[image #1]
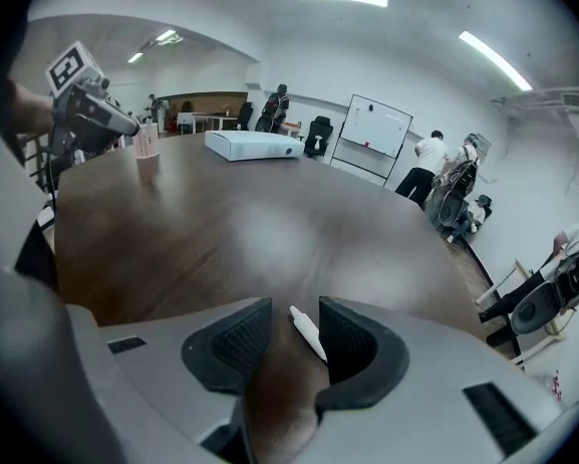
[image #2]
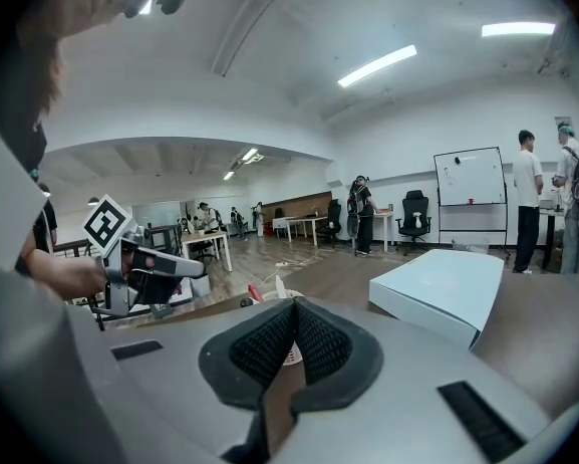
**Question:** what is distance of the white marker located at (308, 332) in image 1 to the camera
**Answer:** 12 centimeters

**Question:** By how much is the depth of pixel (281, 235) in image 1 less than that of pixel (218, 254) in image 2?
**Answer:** 380 centimeters

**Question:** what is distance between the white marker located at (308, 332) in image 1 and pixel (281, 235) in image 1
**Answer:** 13 centimeters

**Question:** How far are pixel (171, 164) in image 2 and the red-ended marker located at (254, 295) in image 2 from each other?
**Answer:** 671 centimeters

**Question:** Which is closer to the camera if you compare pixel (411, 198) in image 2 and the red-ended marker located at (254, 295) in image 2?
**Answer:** the red-ended marker located at (254, 295) in image 2

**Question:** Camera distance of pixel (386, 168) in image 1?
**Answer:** 263 centimeters

